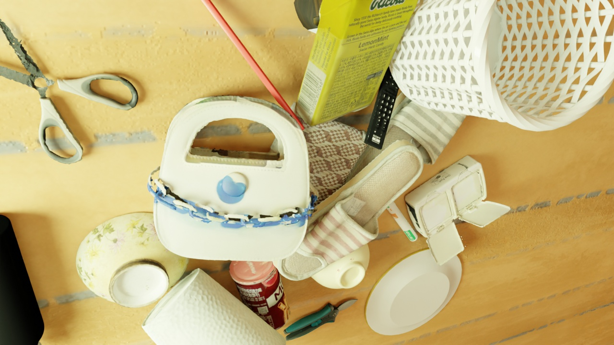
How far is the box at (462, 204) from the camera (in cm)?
76.7
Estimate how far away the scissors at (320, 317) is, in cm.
81.1
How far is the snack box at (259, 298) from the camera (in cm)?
67.6
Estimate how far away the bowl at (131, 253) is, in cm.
57.6
